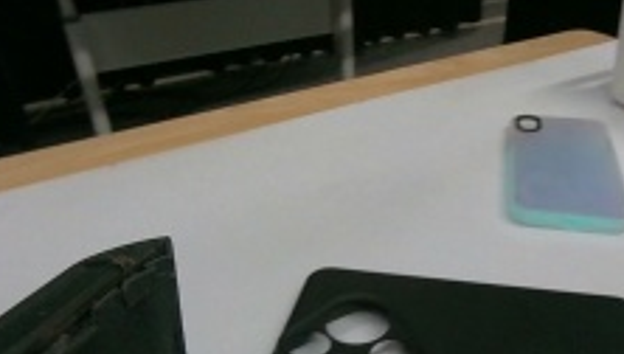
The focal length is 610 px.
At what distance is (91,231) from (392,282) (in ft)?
0.595

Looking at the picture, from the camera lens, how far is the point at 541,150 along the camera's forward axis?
16.20 inches

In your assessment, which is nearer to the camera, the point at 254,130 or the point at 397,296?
the point at 397,296

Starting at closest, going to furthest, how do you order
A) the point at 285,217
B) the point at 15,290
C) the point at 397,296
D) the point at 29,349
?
the point at 29,349 < the point at 397,296 < the point at 15,290 < the point at 285,217

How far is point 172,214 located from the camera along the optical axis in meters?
0.385

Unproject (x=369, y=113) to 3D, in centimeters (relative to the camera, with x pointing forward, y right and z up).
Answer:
(50.5, 4.8, 5.1)

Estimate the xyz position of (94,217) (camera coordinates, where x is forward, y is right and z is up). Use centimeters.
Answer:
(38.7, -12.5, -2.5)

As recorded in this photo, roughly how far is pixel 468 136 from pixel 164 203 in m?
0.221

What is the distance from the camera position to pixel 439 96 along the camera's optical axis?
531mm

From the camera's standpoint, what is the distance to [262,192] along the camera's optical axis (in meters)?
0.402

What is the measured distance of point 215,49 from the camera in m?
1.868

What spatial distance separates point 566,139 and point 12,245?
356 mm

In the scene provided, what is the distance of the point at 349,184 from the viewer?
0.405 m

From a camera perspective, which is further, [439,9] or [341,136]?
[439,9]

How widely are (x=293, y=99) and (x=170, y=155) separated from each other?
17.0 cm

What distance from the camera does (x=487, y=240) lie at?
340 millimetres

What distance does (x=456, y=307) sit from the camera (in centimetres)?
27.6
